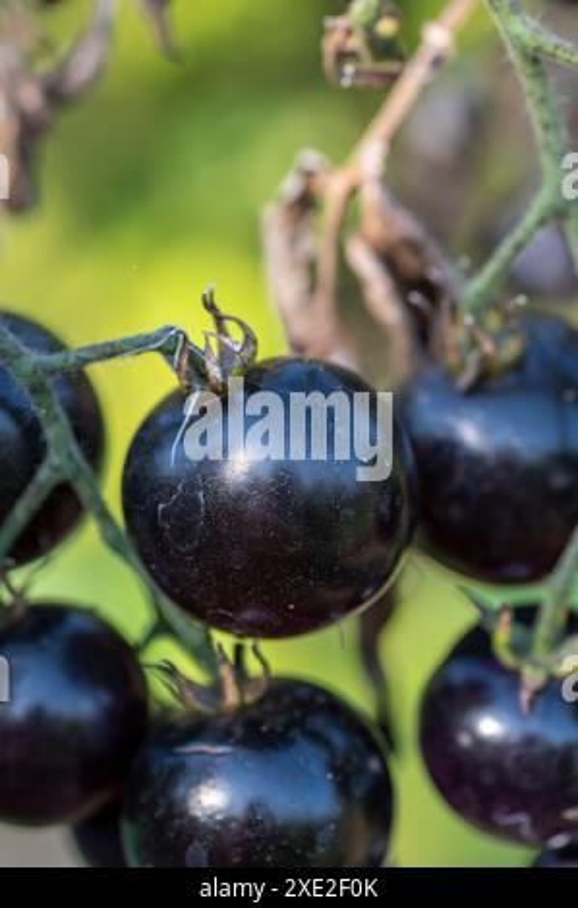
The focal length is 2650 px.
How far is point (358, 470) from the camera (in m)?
0.358
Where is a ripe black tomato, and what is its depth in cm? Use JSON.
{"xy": [267, 518], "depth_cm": 35.4}
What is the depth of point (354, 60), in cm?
41.9
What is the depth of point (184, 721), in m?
0.388
